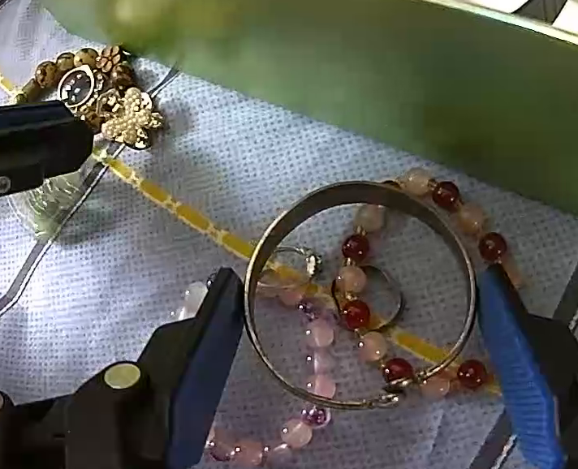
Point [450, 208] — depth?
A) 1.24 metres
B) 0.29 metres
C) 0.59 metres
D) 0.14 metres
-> D
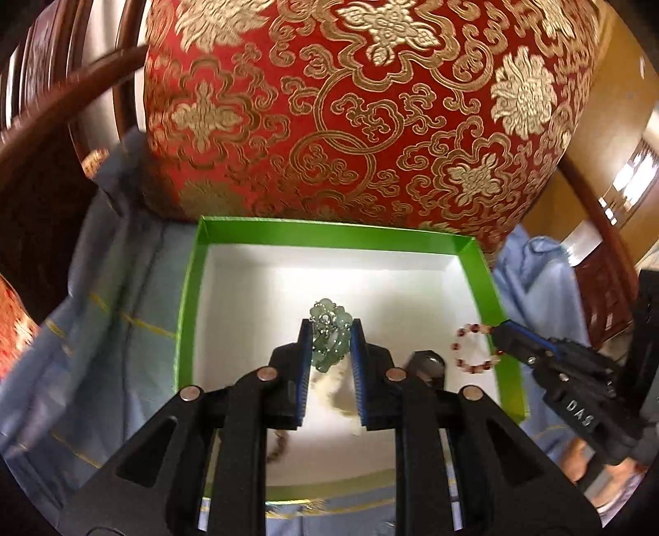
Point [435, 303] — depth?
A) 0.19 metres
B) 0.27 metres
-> B
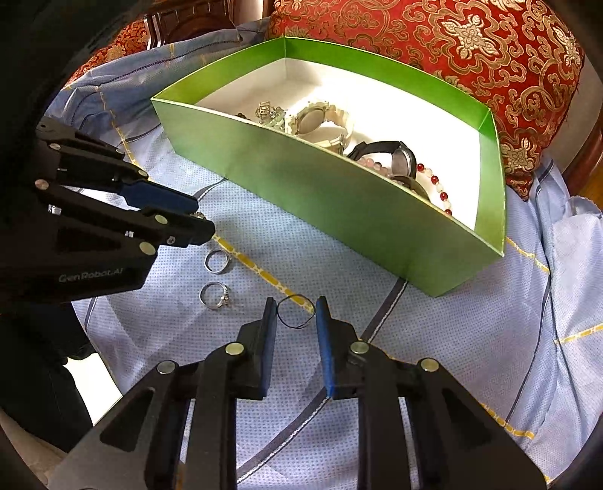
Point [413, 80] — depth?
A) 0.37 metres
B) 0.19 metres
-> B
